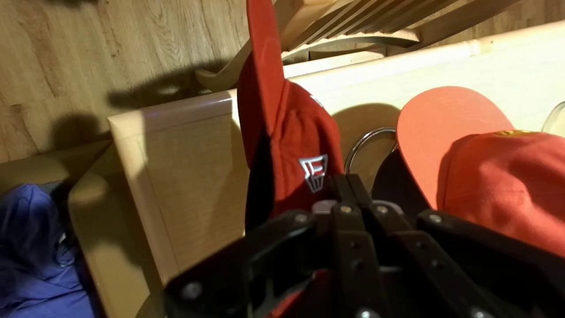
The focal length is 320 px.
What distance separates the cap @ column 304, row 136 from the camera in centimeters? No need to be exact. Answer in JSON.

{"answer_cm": 18}

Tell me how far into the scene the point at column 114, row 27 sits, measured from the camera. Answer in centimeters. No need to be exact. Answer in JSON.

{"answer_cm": 103}

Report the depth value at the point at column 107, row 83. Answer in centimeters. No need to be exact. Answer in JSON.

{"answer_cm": 106}

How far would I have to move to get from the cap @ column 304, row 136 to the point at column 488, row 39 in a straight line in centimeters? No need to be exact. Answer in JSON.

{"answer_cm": 52}

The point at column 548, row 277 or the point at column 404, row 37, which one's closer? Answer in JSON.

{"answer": "point at column 548, row 277"}

